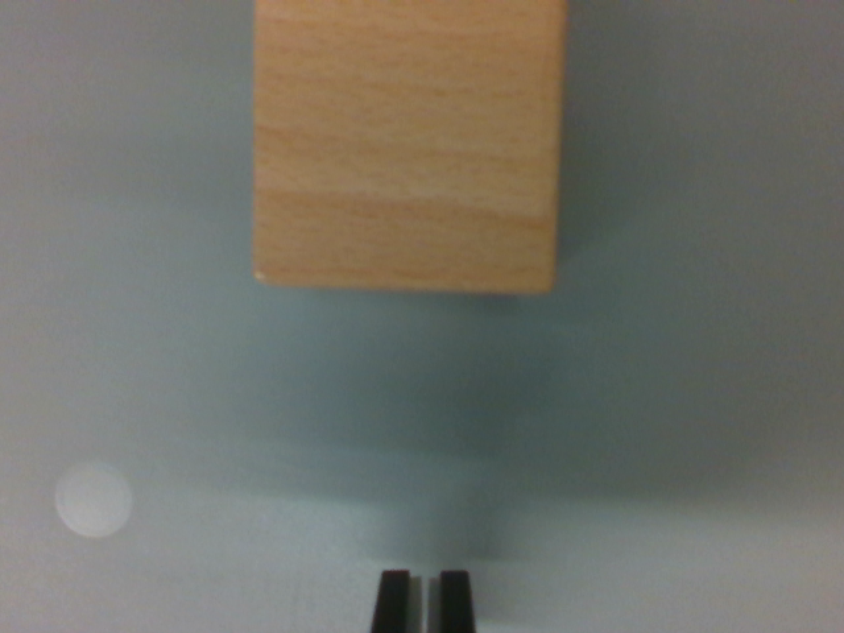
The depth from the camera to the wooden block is 11.6 centimeters.
